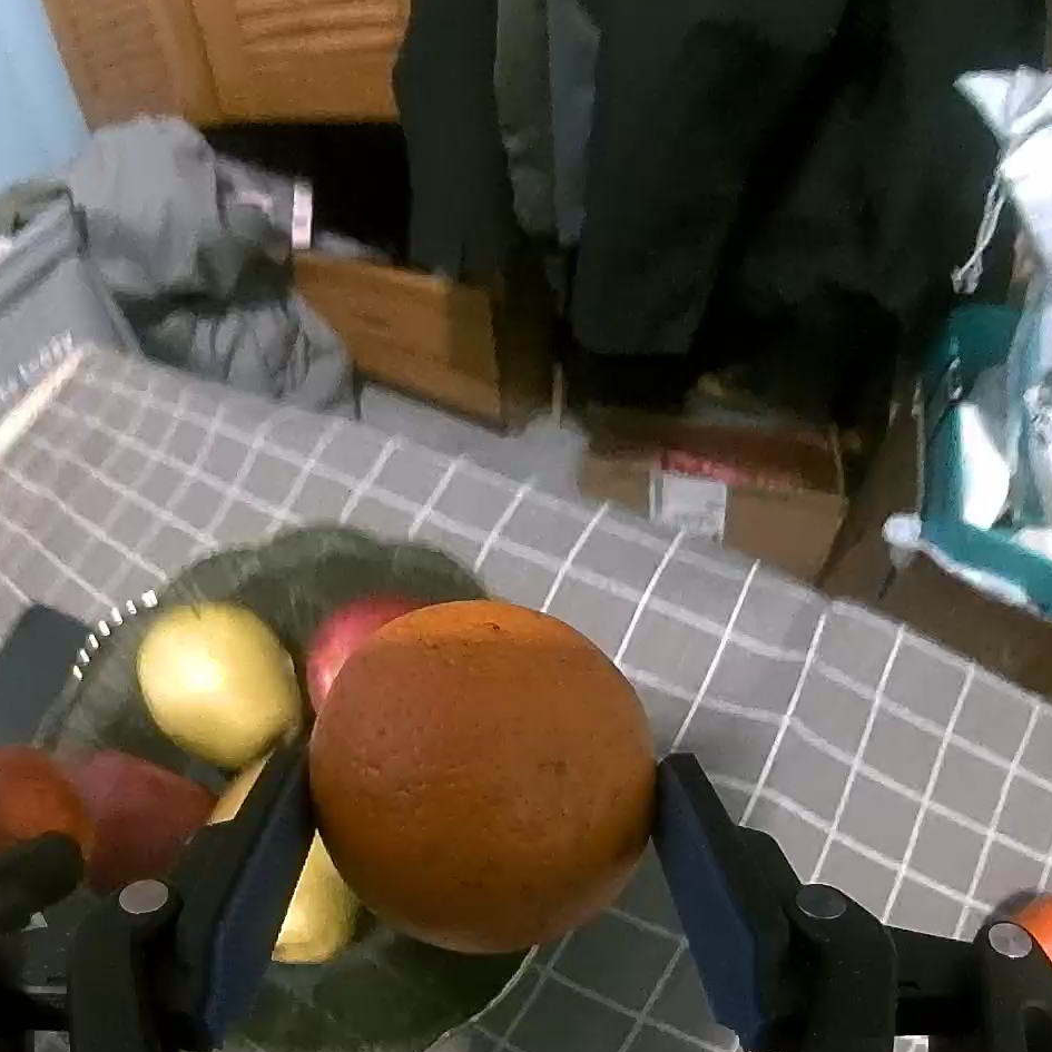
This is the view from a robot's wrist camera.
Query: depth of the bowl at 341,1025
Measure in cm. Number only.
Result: 23.2
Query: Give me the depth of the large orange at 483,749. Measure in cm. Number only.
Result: 9.8
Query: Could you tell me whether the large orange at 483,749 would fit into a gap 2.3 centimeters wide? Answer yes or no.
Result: No
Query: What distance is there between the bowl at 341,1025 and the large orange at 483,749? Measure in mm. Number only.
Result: 209
